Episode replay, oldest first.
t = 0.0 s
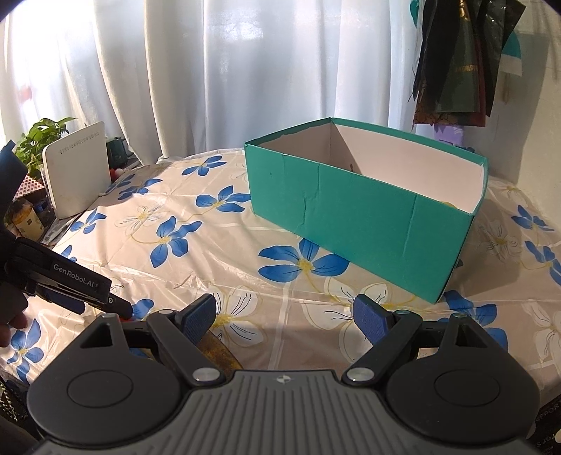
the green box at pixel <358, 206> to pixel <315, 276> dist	9 cm
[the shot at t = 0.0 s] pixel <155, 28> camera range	43 cm
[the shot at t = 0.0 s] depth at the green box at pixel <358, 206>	25 cm
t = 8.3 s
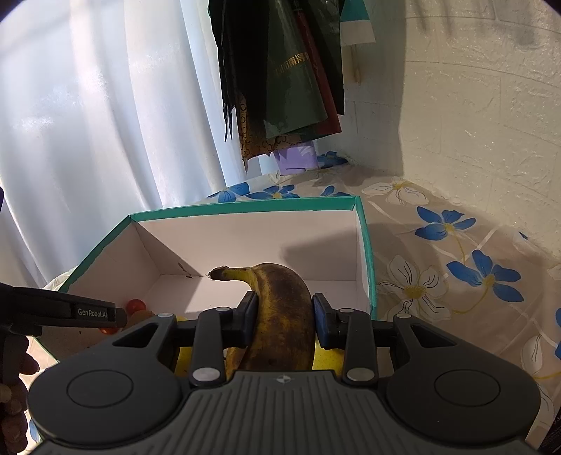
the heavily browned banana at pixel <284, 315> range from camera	11 cm
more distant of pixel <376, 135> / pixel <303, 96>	pixel <376, 135>
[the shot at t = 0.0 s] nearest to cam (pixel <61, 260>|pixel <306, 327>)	pixel <61, 260>
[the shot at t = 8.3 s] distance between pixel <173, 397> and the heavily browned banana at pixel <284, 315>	7 cm
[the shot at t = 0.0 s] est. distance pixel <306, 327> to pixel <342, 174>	15 cm
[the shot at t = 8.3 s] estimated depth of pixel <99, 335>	23 cm
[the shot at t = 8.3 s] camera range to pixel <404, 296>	25 cm
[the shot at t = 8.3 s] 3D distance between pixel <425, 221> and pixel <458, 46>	27 cm
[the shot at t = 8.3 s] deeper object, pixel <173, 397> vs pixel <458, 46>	pixel <458, 46>
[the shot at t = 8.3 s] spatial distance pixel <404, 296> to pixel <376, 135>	34 cm
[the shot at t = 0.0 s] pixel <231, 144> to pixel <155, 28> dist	40 cm
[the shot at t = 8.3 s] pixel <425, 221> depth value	35 cm
